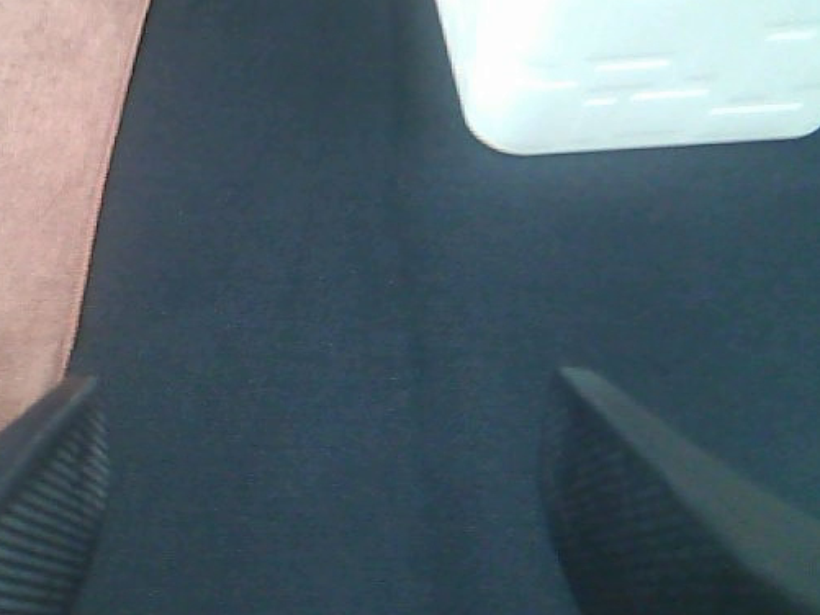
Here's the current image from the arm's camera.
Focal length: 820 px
What's the depth to the white bin at (x=621, y=4)? around 36.6cm
How far across, left or right, is the white bin at (x=621, y=4) from the jaws? 14.0cm right
how about the white bin at (x=621, y=4), up or down from the tool axis in the gripper cam? up
